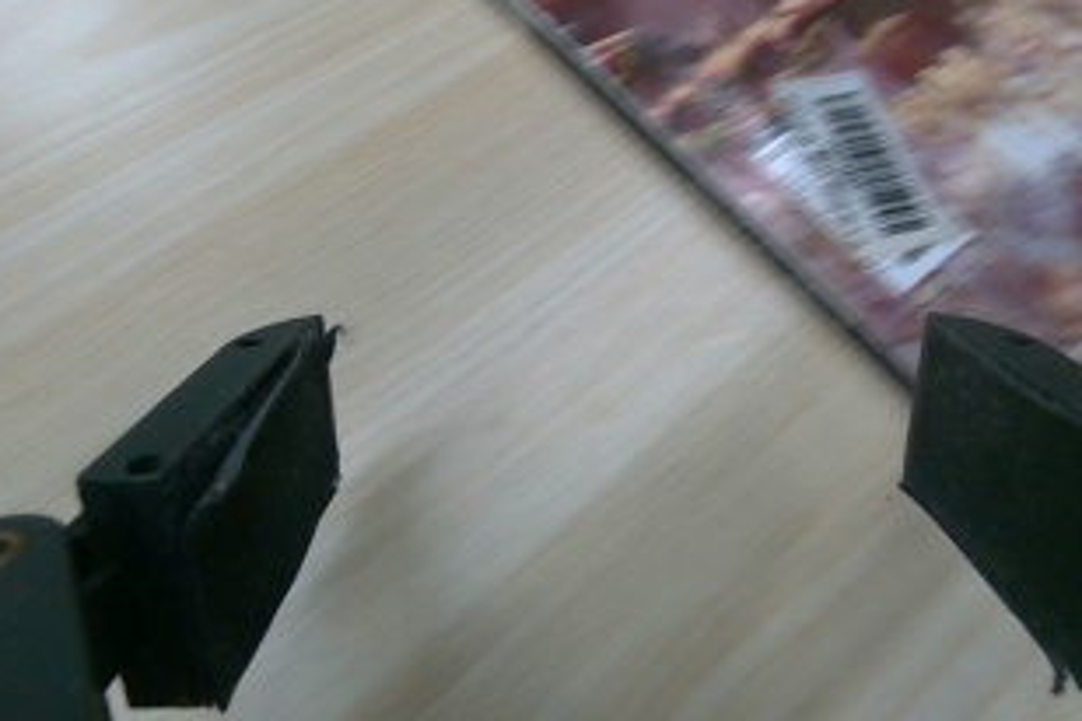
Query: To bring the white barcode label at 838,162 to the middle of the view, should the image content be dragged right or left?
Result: Left.
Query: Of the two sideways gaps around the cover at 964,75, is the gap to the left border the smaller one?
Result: No.
